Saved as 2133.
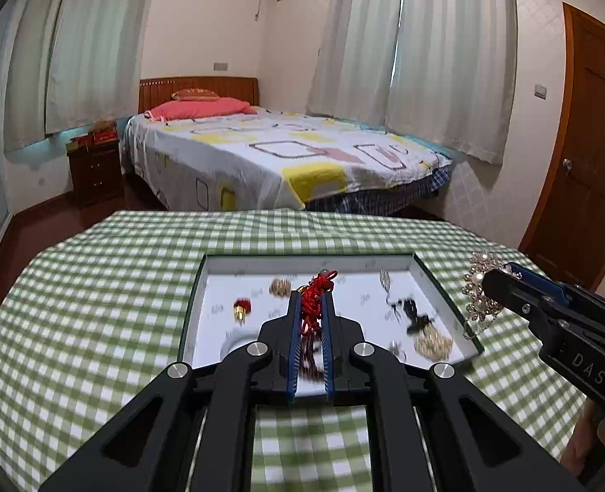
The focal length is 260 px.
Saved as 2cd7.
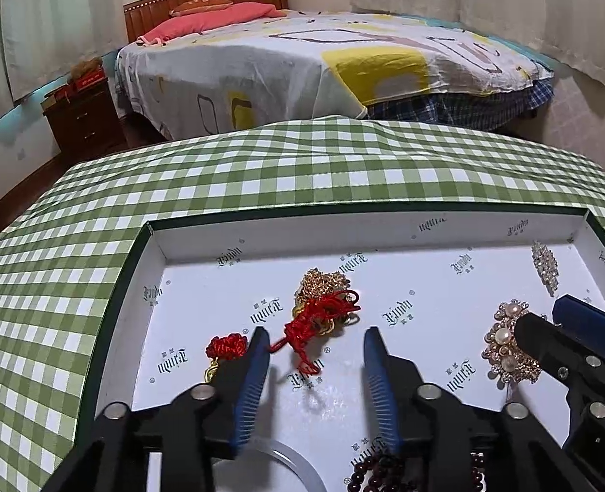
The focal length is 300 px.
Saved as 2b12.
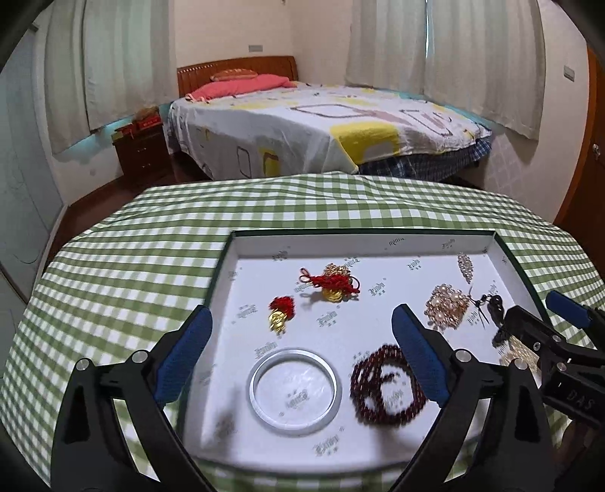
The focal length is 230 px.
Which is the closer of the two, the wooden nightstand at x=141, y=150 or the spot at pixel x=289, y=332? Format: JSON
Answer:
{"estimate": "spot at pixel x=289, y=332"}
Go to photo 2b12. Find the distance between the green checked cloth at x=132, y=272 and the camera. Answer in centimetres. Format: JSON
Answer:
{"estimate_cm": 23.8}
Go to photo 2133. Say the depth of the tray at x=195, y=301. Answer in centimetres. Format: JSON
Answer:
{"estimate_cm": 28.6}
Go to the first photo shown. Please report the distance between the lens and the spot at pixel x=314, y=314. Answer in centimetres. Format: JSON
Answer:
{"estimate_cm": 12.4}
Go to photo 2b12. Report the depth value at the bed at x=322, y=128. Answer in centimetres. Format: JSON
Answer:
{"estimate_cm": 44.3}
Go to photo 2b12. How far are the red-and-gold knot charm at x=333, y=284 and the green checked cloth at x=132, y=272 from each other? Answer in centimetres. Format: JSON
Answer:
{"estimate_cm": 24.7}
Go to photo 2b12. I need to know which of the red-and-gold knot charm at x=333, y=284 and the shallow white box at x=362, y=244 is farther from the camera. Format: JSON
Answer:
{"estimate": "shallow white box"}
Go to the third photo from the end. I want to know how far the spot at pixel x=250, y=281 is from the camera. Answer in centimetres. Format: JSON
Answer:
{"estimate_cm": 36.1}
